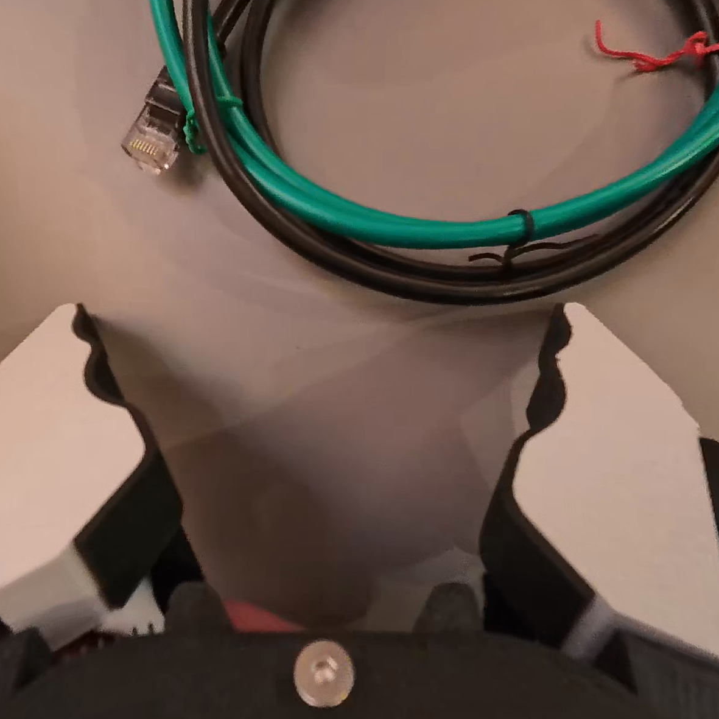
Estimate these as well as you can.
**Question:** Say the depth of the spot at pixel 507,324. Give it in centimeters. No need to be exact.
**Answer:** 14

**Question:** Depth reading at the spot at pixel 326,283, in centimeters? No need to be exact.
**Answer:** 14

**Question:** the depth at the spot at pixel 527,33, in centimeters? No need to be exact.
**Answer:** 14

**Question:** How much farther into the scene does the spot at pixel 343,355 lie than the spot at pixel 148,485, in centimeters? No need to be exact.
**Answer:** 7

**Question:** Is the spot at pixel 120,68 nearer to the point the photo was taken from than the spot at pixel 232,646? Reply YES or NO.
**Answer:** NO

